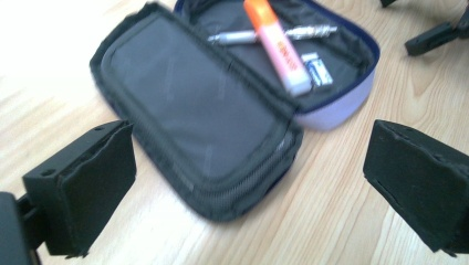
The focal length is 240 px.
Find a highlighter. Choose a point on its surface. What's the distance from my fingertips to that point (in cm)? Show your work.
Where the fingertips would meet: pixel (256, 136), depth ≈ 11.2 cm
Highlighter: pixel (295, 78), depth ≈ 22.7 cm
Ahead = object depth - fingertip depth = 22.7 - 11.2 = 11.5 cm
Right of the fingertips ≈ 4.8 cm
Down from the fingertips ≈ -5.3 cm
Total distance = sqrt(ahead^2 + right^2 + down^2) = sqrt(11.5^2 + 4.8^2 + (-5.3)^2) = 13.5 cm
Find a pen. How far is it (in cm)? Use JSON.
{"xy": [245, 36], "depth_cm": 25.7}
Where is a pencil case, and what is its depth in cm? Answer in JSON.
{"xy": [210, 113], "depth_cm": 20.0}
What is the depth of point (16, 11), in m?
0.305
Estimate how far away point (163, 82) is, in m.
0.217
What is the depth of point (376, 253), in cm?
17.3
